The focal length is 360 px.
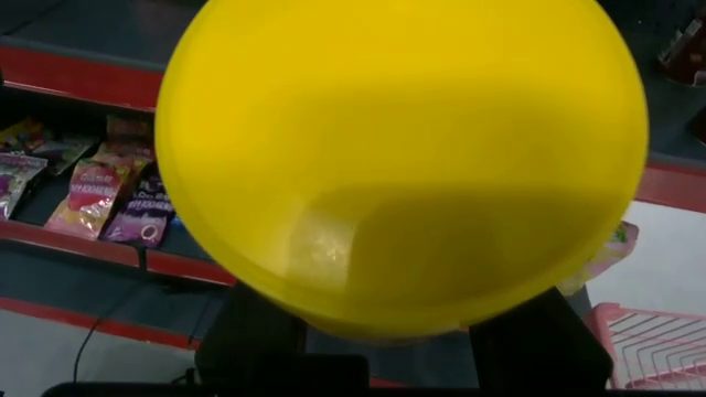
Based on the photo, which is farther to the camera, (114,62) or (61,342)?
(61,342)

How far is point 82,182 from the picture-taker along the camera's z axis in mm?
735

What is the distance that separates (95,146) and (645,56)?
103.1 centimetres

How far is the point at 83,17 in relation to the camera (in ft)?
1.409

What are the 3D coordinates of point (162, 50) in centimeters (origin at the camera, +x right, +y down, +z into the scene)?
(-20.4, -16.1, 39.0)

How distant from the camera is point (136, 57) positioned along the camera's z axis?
0.372 m

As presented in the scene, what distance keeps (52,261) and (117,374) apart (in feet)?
1.232

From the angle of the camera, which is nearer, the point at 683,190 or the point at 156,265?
the point at 683,190

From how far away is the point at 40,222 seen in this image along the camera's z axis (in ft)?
2.329

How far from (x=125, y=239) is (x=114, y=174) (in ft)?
0.501

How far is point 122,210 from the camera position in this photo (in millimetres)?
722

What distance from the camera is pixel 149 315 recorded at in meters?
0.993

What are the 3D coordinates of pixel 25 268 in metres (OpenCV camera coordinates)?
(-0.921, 0.193, 1.028)

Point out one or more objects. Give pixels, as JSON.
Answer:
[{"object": "held can", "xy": [398, 165]}]

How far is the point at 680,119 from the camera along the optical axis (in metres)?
0.386

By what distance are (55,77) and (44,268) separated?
92.2 centimetres

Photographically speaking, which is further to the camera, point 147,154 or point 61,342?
point 61,342

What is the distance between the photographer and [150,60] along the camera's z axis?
373 mm
